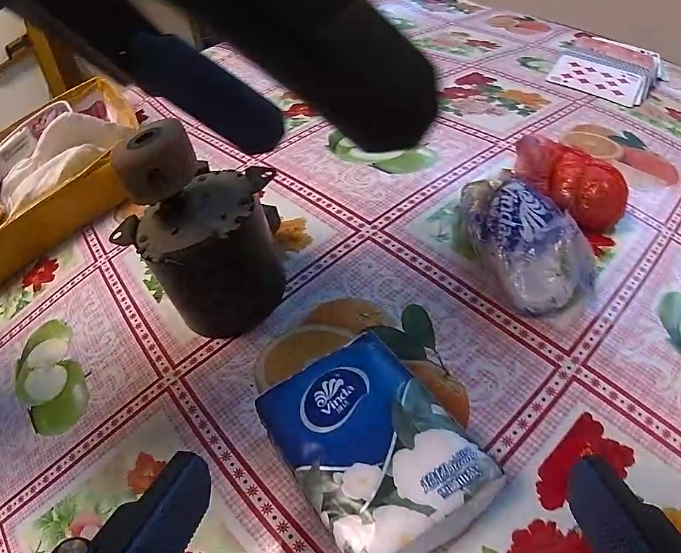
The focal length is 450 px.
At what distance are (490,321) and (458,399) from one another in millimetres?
41

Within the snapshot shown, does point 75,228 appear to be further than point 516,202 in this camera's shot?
Yes

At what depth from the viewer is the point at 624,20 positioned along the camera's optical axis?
871 mm

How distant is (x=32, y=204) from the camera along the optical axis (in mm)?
259

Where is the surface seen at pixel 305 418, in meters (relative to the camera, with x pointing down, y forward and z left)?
(0.046, 0.140, 0.012)

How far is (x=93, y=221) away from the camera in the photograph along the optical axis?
30.4 centimetres

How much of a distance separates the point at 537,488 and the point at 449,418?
0.142 ft

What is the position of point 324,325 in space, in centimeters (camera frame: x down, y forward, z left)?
(2.2, 19.8, 0.7)

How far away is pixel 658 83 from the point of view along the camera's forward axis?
0.360 m

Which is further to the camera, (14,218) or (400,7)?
(400,7)

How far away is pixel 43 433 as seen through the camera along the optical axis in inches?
7.03

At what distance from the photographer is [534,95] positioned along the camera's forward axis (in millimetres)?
341

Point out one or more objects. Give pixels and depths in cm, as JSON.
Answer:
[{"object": "dark metal motor", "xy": [207, 258], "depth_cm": 17.0}, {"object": "balled red plastic bag", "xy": [584, 185], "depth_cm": 20.1}]

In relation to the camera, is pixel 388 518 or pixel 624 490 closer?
pixel 624 490

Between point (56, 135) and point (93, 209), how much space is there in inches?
2.75

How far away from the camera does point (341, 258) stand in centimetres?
22.6

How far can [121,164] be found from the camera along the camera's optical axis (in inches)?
6.13

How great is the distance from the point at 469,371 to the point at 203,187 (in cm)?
14.0
